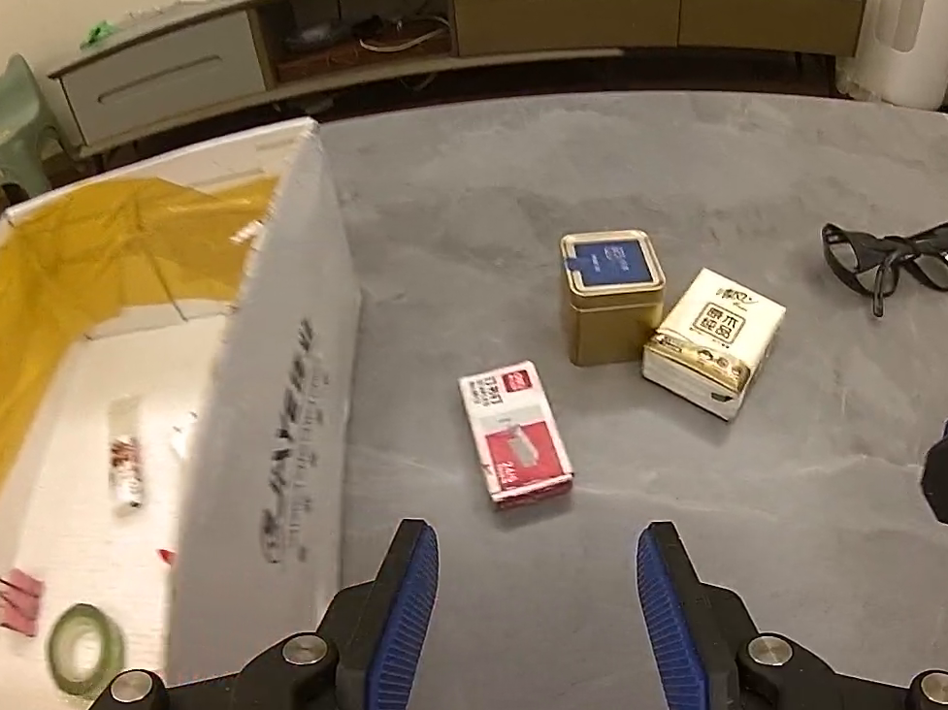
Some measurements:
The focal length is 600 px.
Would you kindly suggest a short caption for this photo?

Gripper over a tabletop of small household items

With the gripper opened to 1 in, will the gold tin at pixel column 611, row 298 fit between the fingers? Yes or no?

No

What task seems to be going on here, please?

Apparently sorting small items into a box

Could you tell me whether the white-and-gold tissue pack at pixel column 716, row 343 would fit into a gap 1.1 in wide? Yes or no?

No

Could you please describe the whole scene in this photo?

A two-jawed gripper with blue pads faces a grey marbled table holding a red and white box, a gold tin with a blue label, a cream and gold packet and a pair of black-framed glasses. To the left is an open white box with yellow tape and a few small items inside, including a green roll of tape. A low cabinet stands in the background.

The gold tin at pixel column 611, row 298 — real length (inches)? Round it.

Maybe 3 in.

